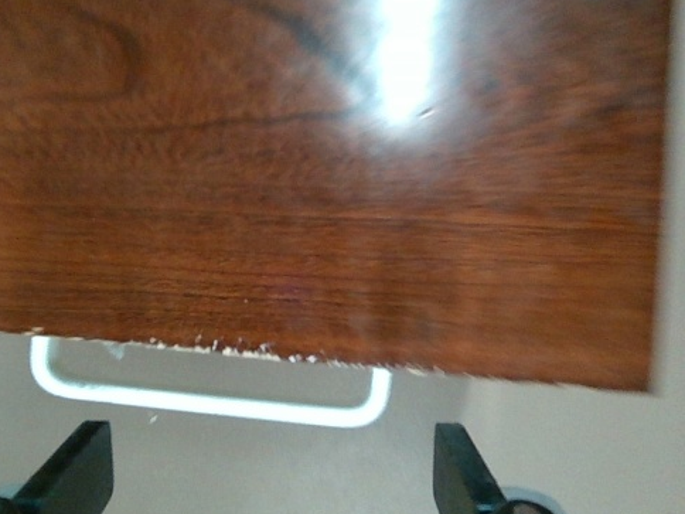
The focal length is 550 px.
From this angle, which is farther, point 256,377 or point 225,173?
point 256,377

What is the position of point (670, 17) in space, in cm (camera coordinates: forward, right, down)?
(20.9, 12.2, -8.9)

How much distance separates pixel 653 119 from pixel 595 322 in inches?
3.05

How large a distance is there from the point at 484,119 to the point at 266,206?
8.5 centimetres

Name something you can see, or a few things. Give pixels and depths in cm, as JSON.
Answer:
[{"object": "handle", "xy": [211, 402], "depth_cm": 39.4}]

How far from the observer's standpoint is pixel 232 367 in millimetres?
397

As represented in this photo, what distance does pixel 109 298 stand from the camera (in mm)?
188

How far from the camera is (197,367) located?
395 millimetres

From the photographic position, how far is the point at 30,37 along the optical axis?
19.2cm

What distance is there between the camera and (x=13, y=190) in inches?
7.43

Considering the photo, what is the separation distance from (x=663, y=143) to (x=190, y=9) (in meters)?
0.180

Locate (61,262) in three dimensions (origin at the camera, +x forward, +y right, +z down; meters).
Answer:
(0.188, -0.100, 0.002)

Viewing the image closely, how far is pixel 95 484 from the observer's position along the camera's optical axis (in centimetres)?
13.7

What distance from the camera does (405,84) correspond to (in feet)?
0.657

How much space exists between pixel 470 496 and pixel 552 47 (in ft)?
0.530

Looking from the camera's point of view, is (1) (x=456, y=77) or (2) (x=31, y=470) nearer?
(1) (x=456, y=77)

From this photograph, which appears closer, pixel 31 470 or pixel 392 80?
pixel 392 80

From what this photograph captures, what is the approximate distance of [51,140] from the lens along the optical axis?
0.191m
